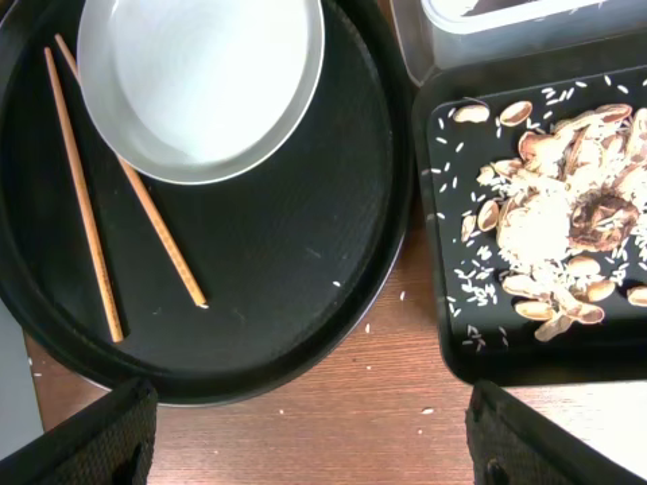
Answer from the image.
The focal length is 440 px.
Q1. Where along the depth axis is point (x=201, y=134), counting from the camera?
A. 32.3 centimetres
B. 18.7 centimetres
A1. A. 32.3 centimetres

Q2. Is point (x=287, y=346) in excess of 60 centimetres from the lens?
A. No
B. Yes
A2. A. No

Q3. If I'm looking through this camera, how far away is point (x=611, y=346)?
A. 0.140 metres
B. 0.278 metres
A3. B. 0.278 metres

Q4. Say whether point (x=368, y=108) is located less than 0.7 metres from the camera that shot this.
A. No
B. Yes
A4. B. Yes

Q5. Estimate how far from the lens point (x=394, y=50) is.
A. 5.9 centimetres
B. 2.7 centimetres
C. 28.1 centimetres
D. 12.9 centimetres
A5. C. 28.1 centimetres

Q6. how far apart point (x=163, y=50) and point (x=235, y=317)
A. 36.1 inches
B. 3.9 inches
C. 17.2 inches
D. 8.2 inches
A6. D. 8.2 inches

